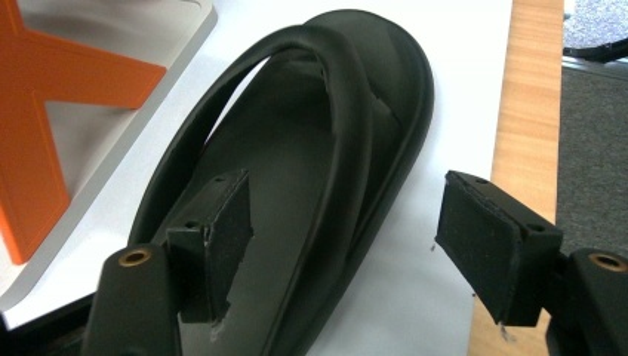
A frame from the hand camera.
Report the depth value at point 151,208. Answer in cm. About 16 cm.
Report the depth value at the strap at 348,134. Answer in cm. About 14 cm.
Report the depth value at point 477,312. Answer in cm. About 16 cm.
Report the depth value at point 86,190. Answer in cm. About 19 cm.
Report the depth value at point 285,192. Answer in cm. About 17 cm.
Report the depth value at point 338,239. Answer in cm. About 14 cm.
